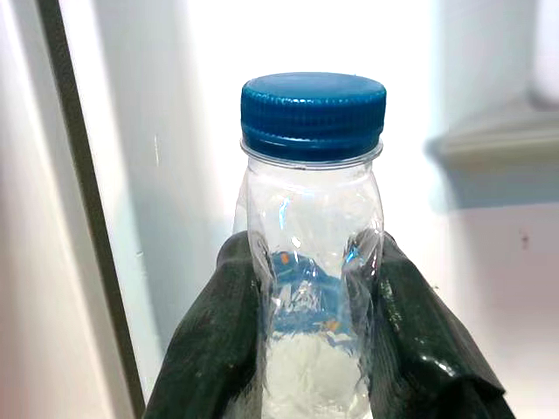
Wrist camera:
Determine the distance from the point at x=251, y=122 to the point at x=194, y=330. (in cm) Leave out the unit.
3.9
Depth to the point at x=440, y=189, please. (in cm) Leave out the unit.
16.4
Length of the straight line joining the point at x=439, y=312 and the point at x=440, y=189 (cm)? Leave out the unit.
11.3
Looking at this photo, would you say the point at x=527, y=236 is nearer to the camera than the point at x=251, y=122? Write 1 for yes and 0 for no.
0
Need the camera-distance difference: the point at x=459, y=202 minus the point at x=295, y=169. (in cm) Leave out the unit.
9.6
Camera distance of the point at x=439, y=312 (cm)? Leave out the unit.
6.4
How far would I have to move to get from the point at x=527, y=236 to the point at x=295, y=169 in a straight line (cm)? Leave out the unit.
14.8
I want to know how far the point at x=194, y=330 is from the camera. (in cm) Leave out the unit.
6.2
